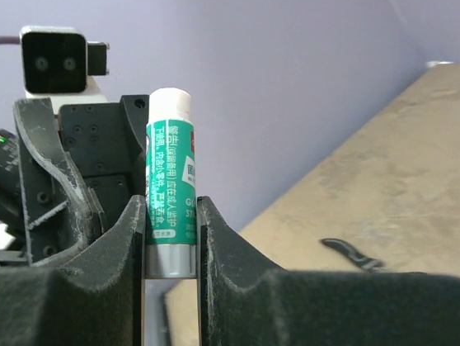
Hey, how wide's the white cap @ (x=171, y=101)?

0.7 inches.

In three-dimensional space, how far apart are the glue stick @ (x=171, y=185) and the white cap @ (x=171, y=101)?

1.4 inches.

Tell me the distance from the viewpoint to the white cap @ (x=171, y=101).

5.7 inches.

